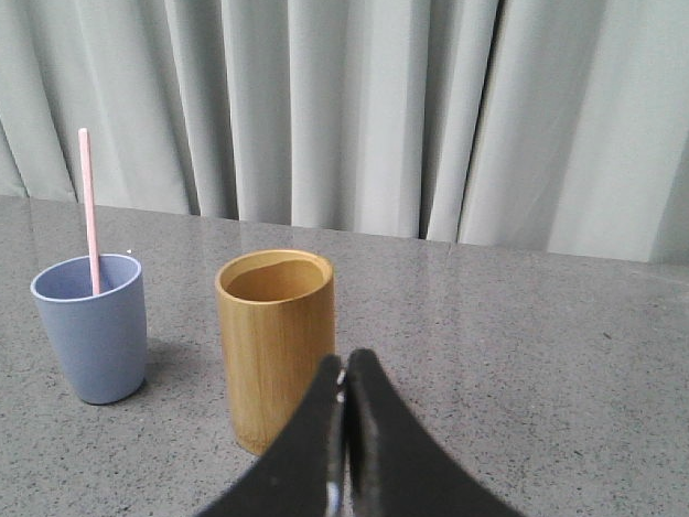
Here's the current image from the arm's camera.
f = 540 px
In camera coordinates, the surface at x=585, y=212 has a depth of 27.7 in.
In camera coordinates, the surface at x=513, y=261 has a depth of 26.8 in.
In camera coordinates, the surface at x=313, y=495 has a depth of 2.6 in.
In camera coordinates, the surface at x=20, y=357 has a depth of 19.8 in.
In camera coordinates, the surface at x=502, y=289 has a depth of 24.4 in.
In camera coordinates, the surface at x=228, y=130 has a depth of 32.0 in.
